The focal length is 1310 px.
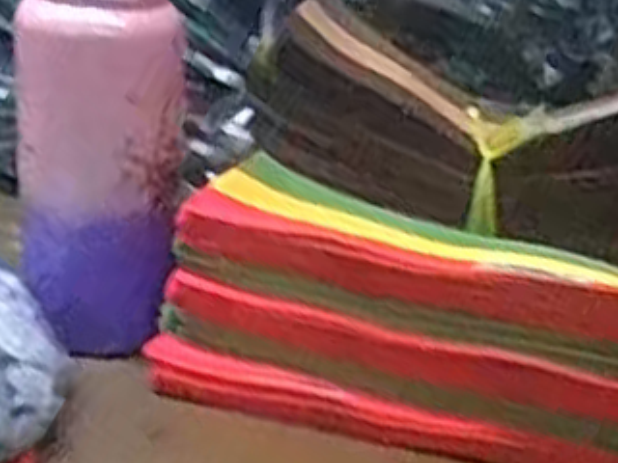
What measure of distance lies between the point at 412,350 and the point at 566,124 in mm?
163

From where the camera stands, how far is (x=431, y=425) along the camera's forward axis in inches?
27.28

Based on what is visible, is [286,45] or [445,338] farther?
[286,45]

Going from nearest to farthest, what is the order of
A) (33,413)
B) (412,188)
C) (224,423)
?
1. (33,413)
2. (224,423)
3. (412,188)

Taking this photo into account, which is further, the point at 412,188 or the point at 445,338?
the point at 412,188

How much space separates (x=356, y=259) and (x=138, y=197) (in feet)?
0.480

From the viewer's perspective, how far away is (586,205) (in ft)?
2.566

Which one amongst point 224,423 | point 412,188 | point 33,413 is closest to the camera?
point 33,413

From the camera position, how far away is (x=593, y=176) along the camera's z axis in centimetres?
75.9

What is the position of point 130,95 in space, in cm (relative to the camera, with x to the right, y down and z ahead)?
(-9.8, -7.5, 75.4)

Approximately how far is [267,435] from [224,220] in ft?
0.391

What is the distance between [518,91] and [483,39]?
1.74 inches

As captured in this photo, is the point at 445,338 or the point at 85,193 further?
the point at 85,193

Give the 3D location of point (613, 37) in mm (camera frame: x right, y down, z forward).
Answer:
(188, -120, 808)

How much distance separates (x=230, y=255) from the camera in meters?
0.732

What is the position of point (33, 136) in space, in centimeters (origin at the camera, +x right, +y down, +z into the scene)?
(-15.6, -5.4, 77.7)

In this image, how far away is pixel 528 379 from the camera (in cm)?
66.1

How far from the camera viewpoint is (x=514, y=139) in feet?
2.491

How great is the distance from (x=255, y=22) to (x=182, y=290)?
0.283 m

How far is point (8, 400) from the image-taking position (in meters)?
0.644

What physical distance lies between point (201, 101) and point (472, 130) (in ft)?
1.002

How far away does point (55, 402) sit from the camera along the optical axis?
0.676 m

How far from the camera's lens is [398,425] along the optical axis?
2.290ft
